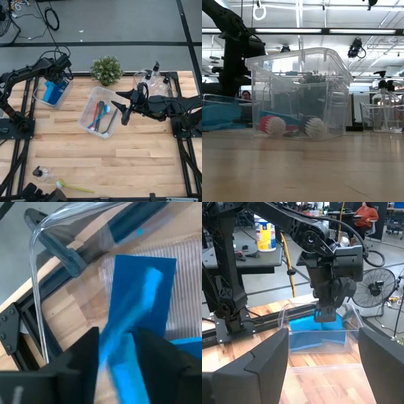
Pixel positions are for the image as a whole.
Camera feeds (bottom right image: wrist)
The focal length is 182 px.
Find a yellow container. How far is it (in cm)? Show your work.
Pixel: (263, 234)
Endpoints: (255, 233), (275, 232)
Span in the image = √((275 - 255)² + (233 - 232)²) = 20 px
Actual span ≈ 11.0 cm
Depth = focal length · actual span / span in the image = 182 · 11.0 / 20 = 100.1 cm
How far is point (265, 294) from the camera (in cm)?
283.3
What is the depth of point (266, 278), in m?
3.377
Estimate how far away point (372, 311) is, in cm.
232.8
